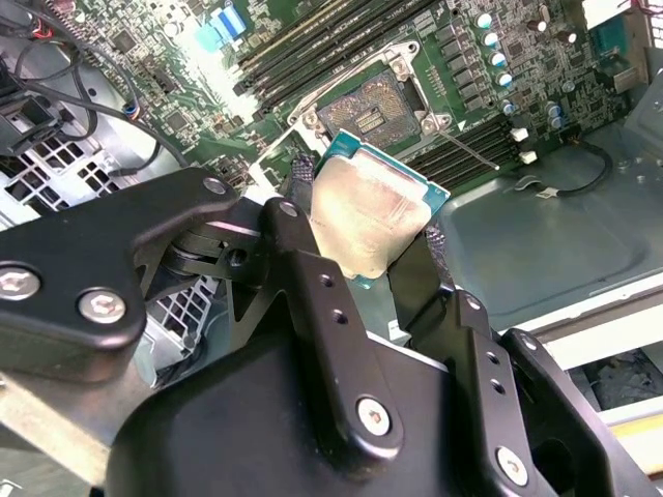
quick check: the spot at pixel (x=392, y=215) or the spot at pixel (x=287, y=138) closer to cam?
spot at pixel (x=392, y=215)
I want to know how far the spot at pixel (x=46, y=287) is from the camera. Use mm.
60
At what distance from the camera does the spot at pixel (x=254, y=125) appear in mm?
302
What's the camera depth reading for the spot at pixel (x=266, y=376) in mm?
68
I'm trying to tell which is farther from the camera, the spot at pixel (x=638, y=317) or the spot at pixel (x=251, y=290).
spot at pixel (x=638, y=317)
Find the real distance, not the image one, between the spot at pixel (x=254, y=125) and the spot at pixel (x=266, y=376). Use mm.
263
